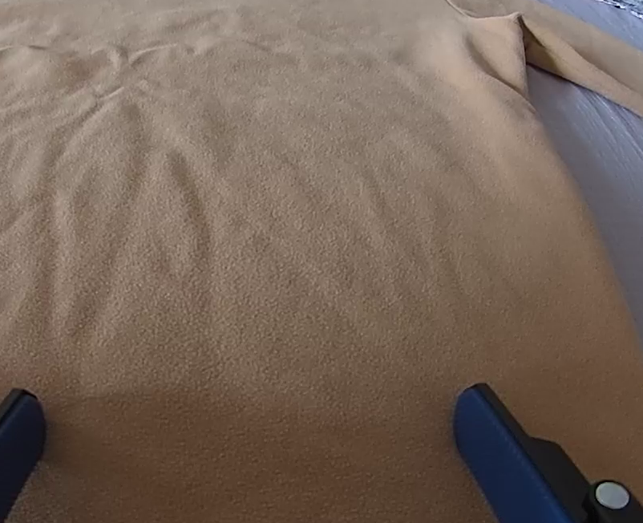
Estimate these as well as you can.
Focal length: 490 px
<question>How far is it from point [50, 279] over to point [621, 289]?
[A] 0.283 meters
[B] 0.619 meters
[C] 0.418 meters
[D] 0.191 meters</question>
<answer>[D] 0.191 meters</answer>
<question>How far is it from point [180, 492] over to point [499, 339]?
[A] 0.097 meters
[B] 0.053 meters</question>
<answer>[A] 0.097 meters</answer>
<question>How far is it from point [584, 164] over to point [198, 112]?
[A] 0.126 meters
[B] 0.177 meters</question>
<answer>[B] 0.177 meters</answer>
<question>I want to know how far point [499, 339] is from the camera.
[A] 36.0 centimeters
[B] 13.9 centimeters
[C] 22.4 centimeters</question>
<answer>[B] 13.9 centimeters</answer>
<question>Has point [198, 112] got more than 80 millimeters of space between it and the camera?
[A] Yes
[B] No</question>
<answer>[A] Yes</answer>
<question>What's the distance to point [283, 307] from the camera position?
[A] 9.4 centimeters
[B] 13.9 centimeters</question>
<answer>[B] 13.9 centimeters</answer>
